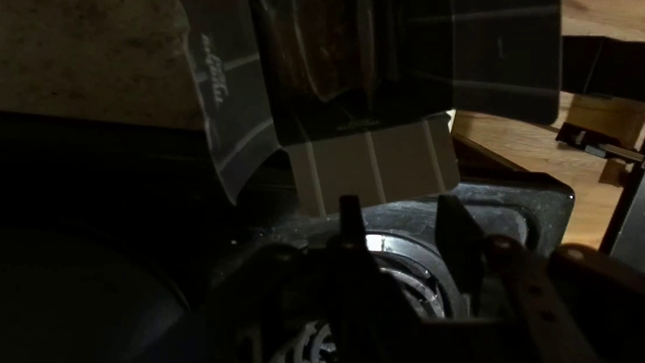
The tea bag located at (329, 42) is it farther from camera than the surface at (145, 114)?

no

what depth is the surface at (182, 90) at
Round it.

30 cm

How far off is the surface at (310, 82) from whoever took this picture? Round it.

26 cm

